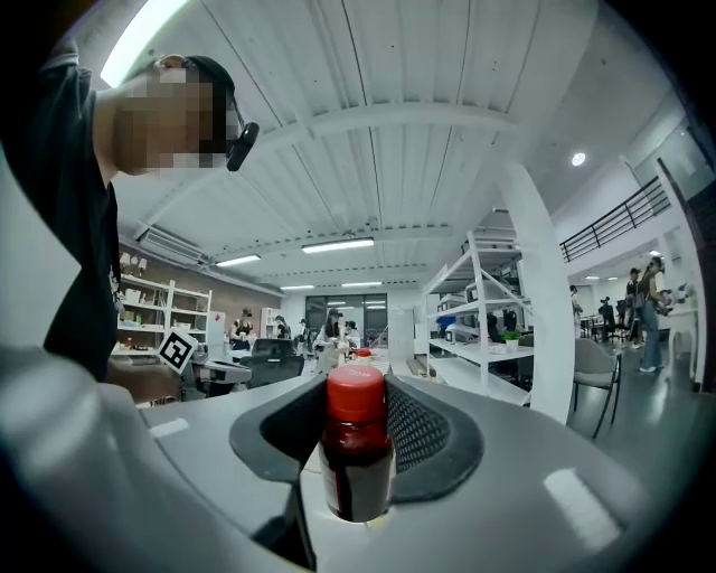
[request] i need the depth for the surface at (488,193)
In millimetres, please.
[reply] 1485 millimetres
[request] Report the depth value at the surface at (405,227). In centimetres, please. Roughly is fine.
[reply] 278 centimetres
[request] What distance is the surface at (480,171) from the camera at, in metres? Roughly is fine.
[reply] 1.46 metres
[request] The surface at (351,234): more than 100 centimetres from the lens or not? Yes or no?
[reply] Yes
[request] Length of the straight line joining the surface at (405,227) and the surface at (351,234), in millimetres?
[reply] 1052 millimetres
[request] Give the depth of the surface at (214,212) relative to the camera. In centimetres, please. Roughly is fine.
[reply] 202 centimetres
